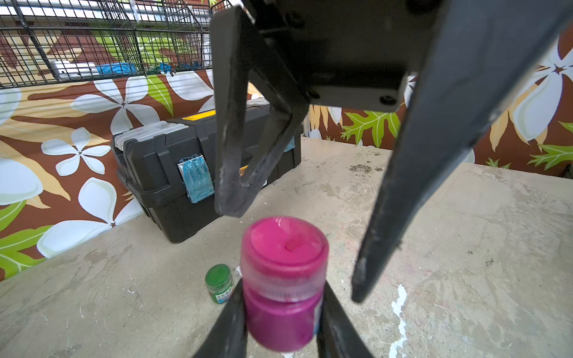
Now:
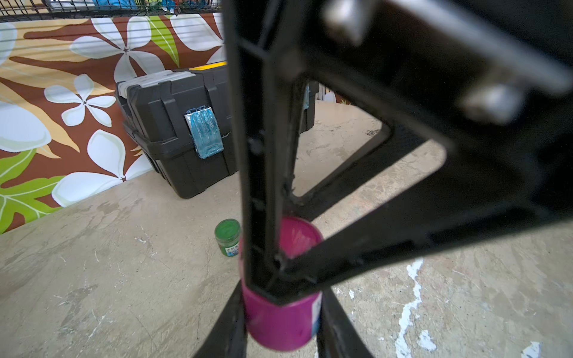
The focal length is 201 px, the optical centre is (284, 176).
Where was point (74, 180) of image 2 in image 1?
[62, 229]
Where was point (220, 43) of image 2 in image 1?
[212, 92]
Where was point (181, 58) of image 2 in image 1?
[175, 107]
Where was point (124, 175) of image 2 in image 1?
[113, 221]
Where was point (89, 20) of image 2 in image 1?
[92, 81]
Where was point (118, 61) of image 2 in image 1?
[115, 114]
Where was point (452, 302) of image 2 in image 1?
[435, 338]
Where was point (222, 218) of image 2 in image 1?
[213, 262]
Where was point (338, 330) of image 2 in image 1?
on the gripper
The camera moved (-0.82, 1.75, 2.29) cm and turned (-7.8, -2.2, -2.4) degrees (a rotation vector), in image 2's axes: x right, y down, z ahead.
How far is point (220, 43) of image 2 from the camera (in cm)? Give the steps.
Same point in image 1: (212, 92)
Lens distortion: small, but non-square pixels can throw off triangulation
Depth ≈ 53.7 cm
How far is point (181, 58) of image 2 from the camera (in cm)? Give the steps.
Same point in image 1: (175, 107)
Lens distortion: small, but non-square pixels can throw off triangulation
Depth ≈ 48.6 cm
